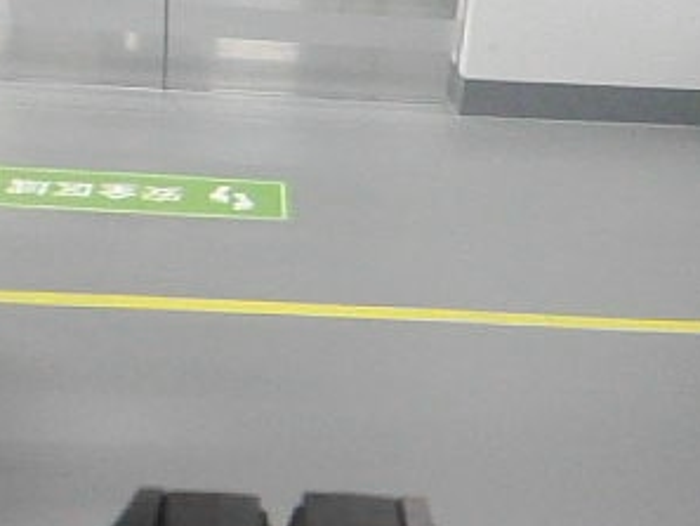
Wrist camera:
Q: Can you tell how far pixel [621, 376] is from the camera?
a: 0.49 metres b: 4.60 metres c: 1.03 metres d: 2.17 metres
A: d
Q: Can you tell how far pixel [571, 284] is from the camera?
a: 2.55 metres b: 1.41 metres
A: a
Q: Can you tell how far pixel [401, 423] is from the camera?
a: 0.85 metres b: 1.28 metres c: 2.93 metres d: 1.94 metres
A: d
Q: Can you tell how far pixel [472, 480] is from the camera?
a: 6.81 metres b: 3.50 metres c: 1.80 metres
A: c
